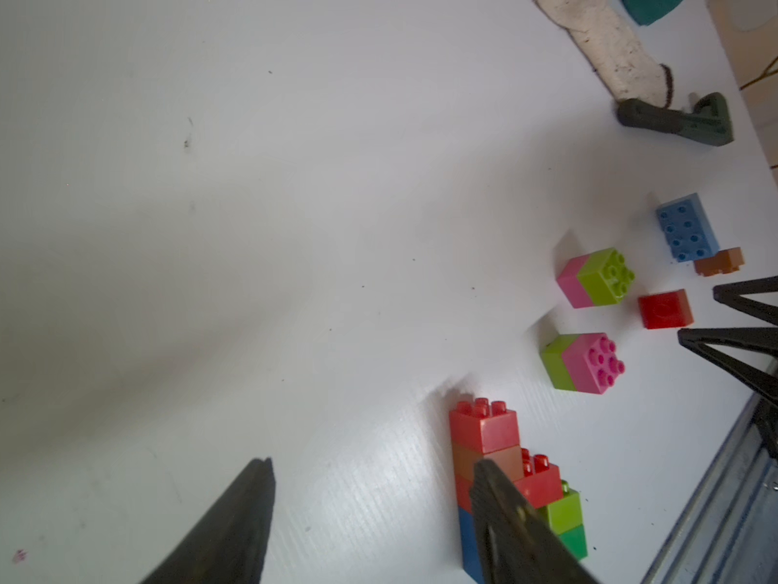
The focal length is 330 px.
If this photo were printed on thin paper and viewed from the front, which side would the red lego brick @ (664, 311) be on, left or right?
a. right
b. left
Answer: a. right
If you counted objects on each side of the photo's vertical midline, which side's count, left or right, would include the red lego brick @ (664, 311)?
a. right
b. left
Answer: a. right
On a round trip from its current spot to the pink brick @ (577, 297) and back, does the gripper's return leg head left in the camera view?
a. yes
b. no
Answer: a. yes
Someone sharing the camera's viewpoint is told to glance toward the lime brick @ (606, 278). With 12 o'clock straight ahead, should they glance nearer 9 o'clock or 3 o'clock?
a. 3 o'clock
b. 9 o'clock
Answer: a. 3 o'clock
